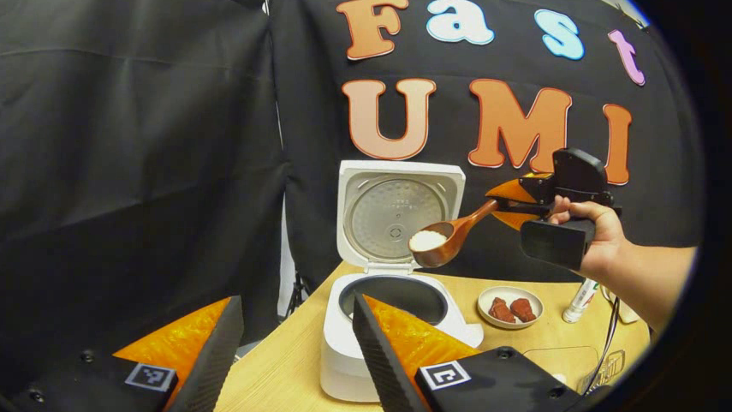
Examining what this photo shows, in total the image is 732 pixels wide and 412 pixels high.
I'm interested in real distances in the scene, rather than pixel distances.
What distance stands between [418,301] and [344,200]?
0.248 metres

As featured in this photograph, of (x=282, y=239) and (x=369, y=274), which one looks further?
(x=282, y=239)

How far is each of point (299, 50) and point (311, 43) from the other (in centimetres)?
6.3

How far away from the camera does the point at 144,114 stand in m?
0.436

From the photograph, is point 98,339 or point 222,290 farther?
point 222,290

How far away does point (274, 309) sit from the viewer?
1.187 metres

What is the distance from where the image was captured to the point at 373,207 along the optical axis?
503mm

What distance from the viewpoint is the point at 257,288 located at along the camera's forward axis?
98.0cm

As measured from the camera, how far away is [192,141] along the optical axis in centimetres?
59.8

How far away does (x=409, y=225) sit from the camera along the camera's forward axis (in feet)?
1.686

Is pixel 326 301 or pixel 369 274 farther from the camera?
pixel 326 301

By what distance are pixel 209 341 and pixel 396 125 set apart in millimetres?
892

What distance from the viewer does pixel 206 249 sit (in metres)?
0.704

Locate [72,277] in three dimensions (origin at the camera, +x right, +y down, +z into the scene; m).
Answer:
(-0.581, 0.192, 0.298)

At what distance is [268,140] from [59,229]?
78.2 cm

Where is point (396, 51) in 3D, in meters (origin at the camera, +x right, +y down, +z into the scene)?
(0.143, -0.589, 0.809)

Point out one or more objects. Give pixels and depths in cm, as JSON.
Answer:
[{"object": "open rice cooker", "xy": [342, 361], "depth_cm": 31.5}, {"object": "wooden spoon", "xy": [449, 236], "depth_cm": 34.5}]

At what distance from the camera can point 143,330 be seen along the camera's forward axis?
1.563ft
